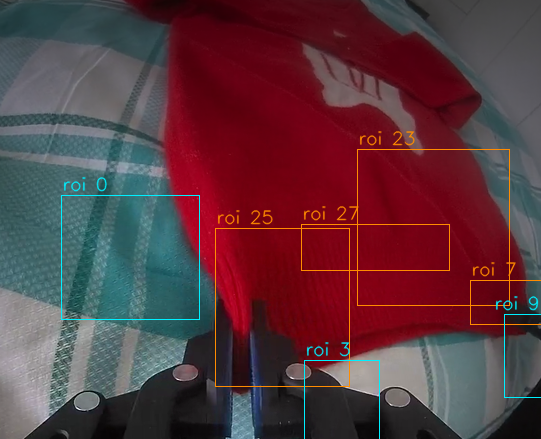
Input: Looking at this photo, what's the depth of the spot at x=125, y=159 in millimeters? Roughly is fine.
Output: 133 mm
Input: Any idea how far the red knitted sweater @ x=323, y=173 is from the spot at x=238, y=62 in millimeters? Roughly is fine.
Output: 103 mm
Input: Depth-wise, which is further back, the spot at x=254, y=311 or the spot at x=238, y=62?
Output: the spot at x=238, y=62
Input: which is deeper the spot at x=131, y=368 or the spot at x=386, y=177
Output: the spot at x=386, y=177
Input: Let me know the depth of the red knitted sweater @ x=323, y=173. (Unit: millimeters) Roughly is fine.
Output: 170 mm
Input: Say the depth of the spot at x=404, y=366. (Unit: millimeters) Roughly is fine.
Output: 142 mm
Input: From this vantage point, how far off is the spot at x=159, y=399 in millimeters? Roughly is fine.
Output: 62 mm
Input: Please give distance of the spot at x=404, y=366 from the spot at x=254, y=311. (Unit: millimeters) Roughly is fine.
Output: 95 mm
